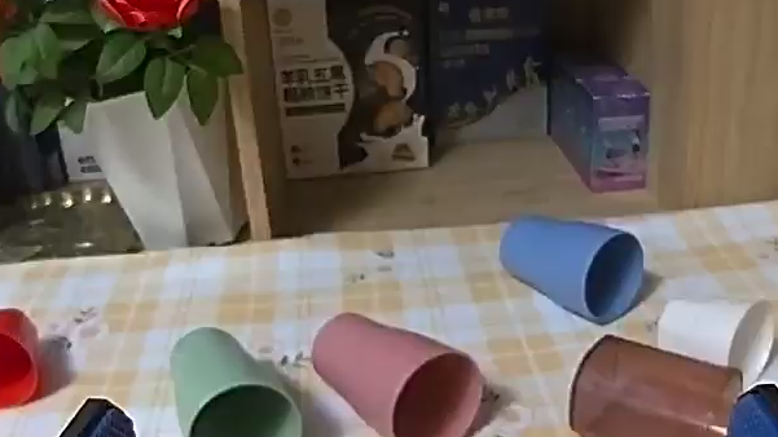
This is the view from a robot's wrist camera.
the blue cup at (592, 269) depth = 63.3 centimetres
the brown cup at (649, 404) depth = 44.8 centimetres
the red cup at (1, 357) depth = 55.3 centimetres
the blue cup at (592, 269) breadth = 6.6 centimetres
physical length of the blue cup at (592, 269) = 12.2 centimetres
